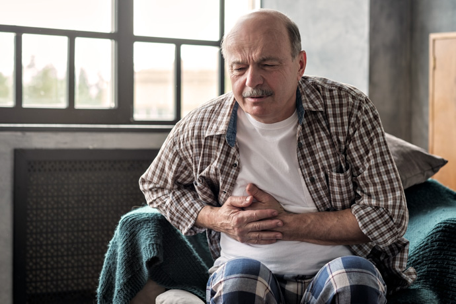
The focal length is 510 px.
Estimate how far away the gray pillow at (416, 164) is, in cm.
203.1
